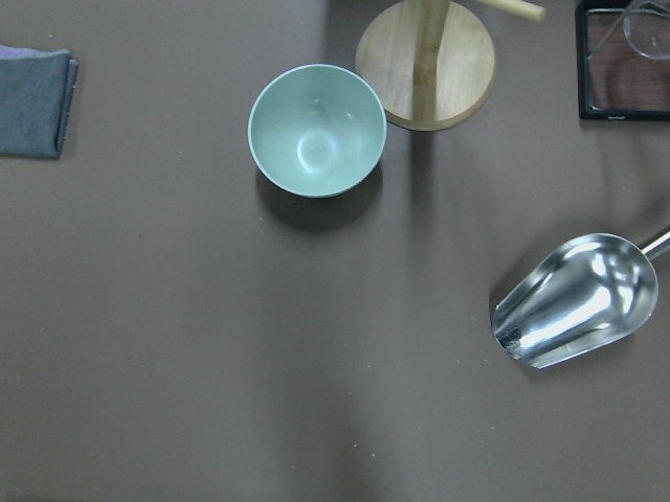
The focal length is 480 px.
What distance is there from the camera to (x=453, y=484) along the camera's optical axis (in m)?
0.457

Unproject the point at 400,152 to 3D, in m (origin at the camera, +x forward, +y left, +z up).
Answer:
(0.514, -0.068, 0.103)

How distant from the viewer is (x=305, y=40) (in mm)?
543

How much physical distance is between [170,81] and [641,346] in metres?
0.565

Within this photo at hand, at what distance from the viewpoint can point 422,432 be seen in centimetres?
46.6

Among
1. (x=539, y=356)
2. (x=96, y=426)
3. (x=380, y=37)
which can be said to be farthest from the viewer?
(x=380, y=37)

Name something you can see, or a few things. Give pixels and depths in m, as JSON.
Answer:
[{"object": "wooden stand", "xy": [423, 63], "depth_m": 0.505}, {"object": "metal scoop", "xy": [572, 303], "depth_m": 0.450}]

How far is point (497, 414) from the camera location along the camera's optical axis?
1.521ft

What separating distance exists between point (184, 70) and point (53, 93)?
15.0cm

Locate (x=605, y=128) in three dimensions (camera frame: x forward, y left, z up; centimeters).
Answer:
(50.1, -27.9, 12.6)

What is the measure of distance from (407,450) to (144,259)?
33.1 centimetres

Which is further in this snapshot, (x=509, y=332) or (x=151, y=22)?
(x=151, y=22)

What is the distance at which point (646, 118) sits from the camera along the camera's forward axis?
1.620 feet

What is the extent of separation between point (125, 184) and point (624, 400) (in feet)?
1.814

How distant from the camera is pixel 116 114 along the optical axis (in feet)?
1.789

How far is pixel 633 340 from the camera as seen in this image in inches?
18.33

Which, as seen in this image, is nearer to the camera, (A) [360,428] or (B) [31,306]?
(A) [360,428]

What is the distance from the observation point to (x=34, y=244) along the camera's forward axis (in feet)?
1.730
